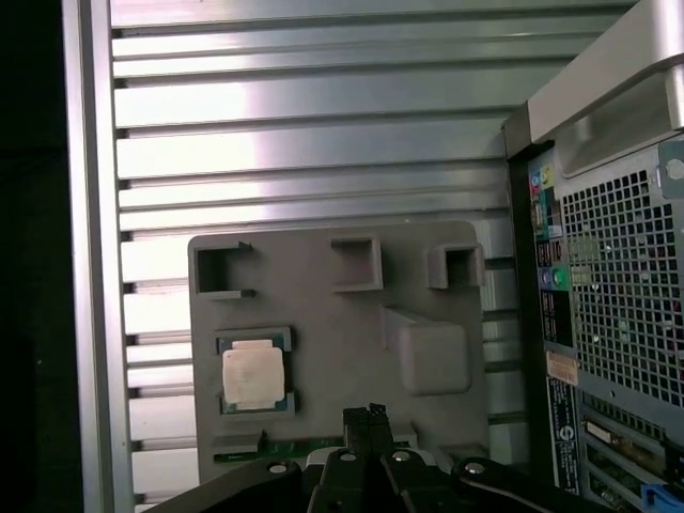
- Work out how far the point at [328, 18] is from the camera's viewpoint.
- 33.3 cm
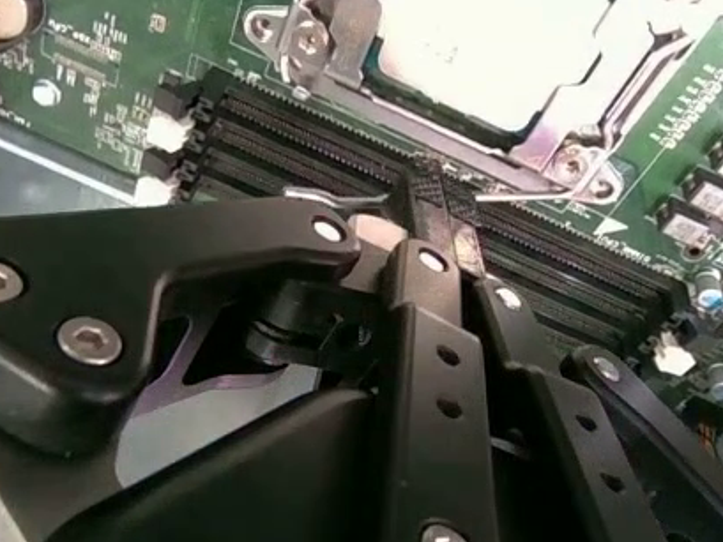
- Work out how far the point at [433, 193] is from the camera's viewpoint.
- 15.1 cm
